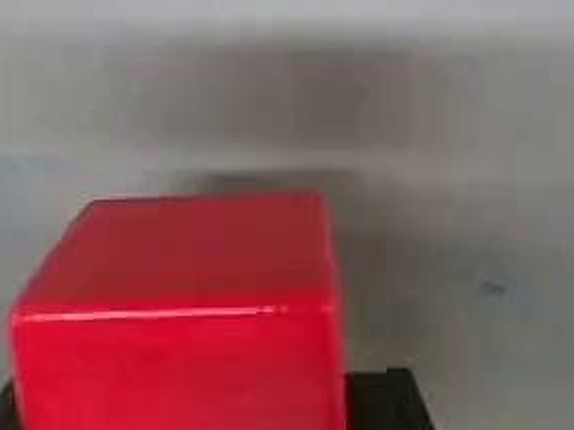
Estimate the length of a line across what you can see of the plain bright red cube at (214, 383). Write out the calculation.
True size ≈ 4.6 cm
Endpoints: (17, 391), (342, 379)
Size in pixels = √((342 - 17)² + (391 - 379)²) = 325 px
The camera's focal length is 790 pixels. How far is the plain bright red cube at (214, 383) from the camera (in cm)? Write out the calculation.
Distance from the camera = focal length · true size / size in pixels = 790 · 4.6 / 325 = 11.2 cm
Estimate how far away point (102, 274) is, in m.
0.123
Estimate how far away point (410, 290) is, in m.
0.226
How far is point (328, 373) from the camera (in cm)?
11.1
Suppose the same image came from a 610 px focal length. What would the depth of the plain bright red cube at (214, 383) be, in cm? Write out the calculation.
Distance from the camera = focal length · true size / size in pixels = 610 · 4.6 / 325 = 8.6 cm
